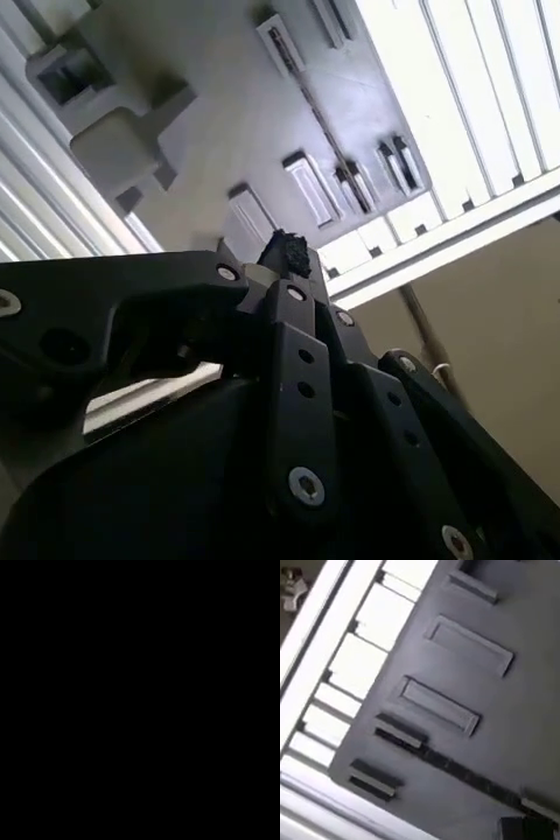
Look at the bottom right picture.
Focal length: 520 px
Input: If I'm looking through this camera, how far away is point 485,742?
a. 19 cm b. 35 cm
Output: b.
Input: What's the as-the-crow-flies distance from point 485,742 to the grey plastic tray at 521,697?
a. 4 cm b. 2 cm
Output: a.
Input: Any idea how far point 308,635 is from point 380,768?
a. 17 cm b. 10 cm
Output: b.
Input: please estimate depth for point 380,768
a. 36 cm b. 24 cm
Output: a.
